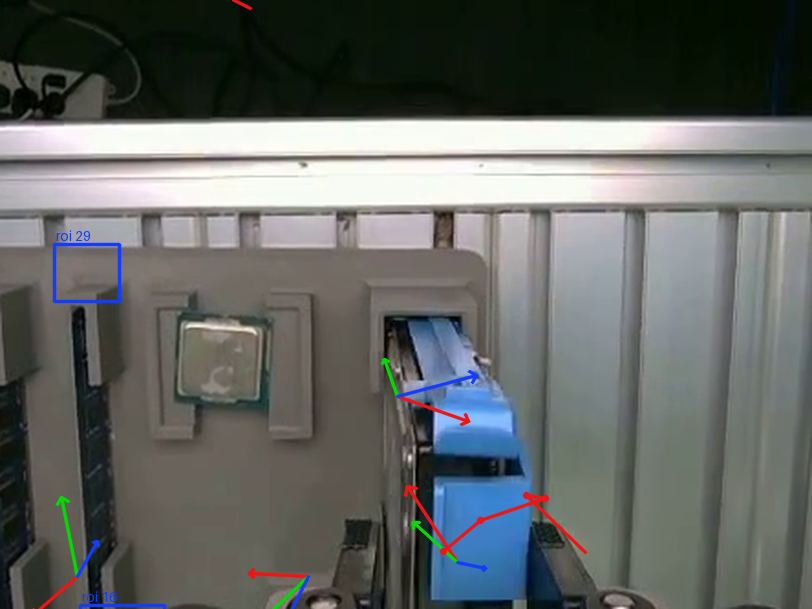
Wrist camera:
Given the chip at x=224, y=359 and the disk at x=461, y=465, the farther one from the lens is the chip.
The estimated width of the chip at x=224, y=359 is 0.04 meters.
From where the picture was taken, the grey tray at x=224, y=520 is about 0.31 meters away.
